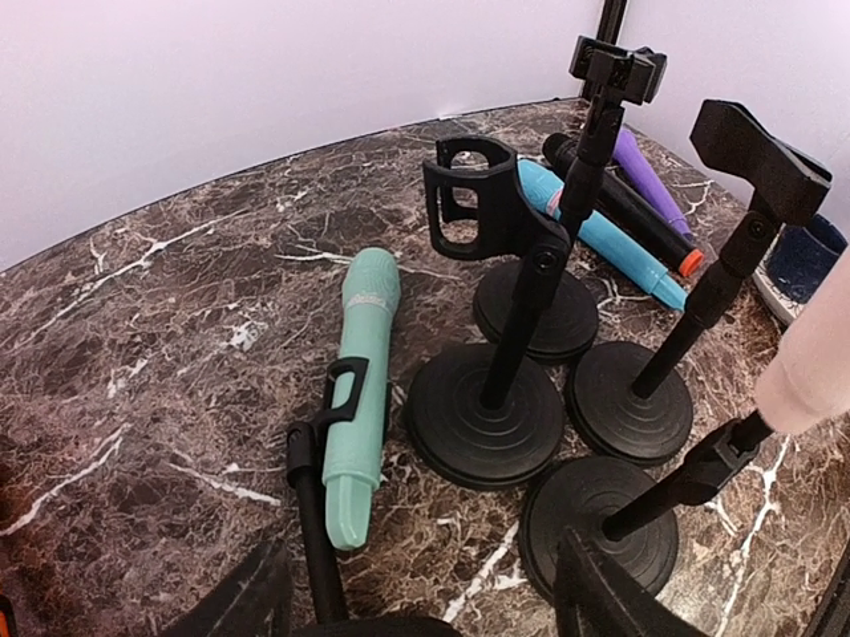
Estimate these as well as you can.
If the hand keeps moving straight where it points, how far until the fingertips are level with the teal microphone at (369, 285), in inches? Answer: approx. 9.8 in
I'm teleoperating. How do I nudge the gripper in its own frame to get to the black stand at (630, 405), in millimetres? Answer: right: 154 mm, then down: 93 mm, then forward: 191 mm
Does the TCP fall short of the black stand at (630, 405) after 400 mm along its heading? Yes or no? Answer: no
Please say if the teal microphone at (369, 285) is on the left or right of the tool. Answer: left
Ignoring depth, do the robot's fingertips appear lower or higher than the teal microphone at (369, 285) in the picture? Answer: lower
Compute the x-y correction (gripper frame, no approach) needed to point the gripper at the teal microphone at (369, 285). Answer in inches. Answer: left: 1.4 in, then down: 0.9 in
